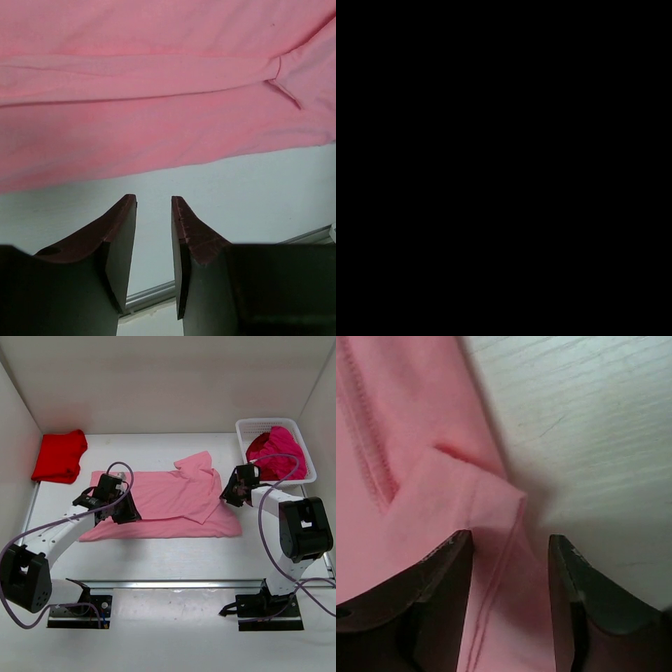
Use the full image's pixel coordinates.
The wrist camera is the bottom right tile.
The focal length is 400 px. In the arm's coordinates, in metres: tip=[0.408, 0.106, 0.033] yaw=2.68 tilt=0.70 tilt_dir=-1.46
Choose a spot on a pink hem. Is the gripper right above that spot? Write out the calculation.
Pink hem: at (495, 588)
Spot straight below the gripper: (521, 535)
Gap right in the image ≈ -0.011 m
Gap up in the image ≈ -0.025 m
Image right, in the arm's axes = (cos(yaw), sin(yaw)) = (cos(2.68), sin(2.68)) = (-0.895, 0.445)
Image up, in the arm's axes = (-sin(yaw), cos(yaw)) = (-0.445, -0.895)
Move = gap right · image right + gap up · image up = -0.011 · (-0.895, 0.445) + (-0.025) · (-0.445, -0.895) = (0.021, 0.017) m
Target = tip + move = (0.408, 0.106) + (0.021, 0.017) = (0.429, 0.123) m
Length of the move = √(0.021² + 0.017²) = 0.027 m
Lined up (within 0.02 m)? 0.027 ≥ 0.02, so no
